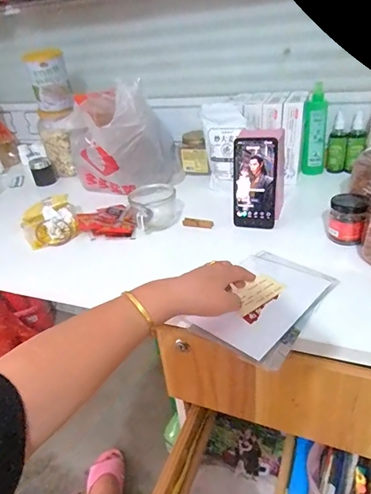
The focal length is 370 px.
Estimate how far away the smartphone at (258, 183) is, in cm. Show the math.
Opposite edges: (255, 137), (255, 228)
Actual span parallel to the image plane ≈ 16.6 cm
Span in pixels = 228 − 137 = 91 px
Depth = focal length × actual span / span in pixels = 370 × 16.6 / 91 = 67.5 cm
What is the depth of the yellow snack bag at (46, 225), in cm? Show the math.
Opposite edges: (24, 233), (76, 213)
Actual span parallel to the image plane ≈ 11.5 cm
Span in pixels = √((76 − 24)² + (233 − 213)²) = 56 px
Depth = focal length × actual span / span in pixels = 370 × 11.5 / 56 = 76.0 cm
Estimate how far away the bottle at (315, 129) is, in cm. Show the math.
Opposite edges: (318, 82), (312, 175)
Actual span parallel to the image plane ≈ 21.3 cm
Span in pixels = √((318 − 312)² + (175 − 82)²) = 93 px
Depth = focal length × actual span / span in pixels = 370 × 21.3 / 93 = 84.7 cm
